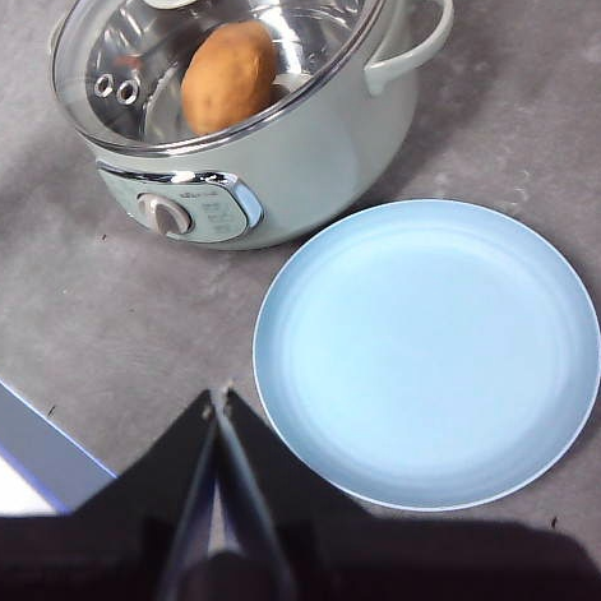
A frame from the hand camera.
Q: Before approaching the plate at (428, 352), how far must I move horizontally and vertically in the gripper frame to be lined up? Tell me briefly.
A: The gripper should go 13.3 cm right and 9.4 cm down.
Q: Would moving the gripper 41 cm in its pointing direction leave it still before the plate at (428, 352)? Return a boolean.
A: False
